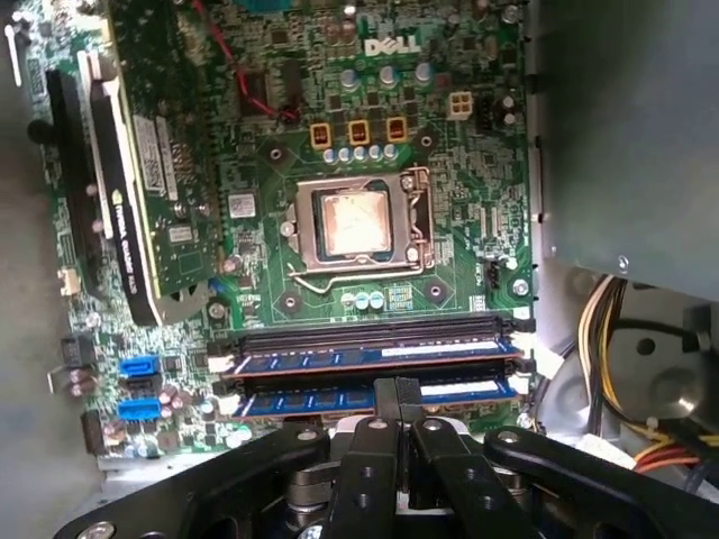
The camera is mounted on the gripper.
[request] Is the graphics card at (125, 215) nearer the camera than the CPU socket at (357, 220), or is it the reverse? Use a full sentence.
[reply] Looking at the graphics card at (125, 215) and the CPU socket at (357, 220), what sits nearer the lens is the graphics card.
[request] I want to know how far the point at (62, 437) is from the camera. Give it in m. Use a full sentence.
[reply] The point at (62, 437) appears at a camera distance of 0.224m.
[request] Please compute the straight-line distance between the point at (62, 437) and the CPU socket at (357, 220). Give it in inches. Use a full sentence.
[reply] Going straight from the point at (62, 437) to the CPU socket at (357, 220) covers 7.3in.
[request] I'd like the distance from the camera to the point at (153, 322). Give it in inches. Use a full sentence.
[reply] The point at (153, 322) is at a depth of 6.5in.
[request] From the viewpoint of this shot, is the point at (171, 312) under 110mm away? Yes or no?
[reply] no
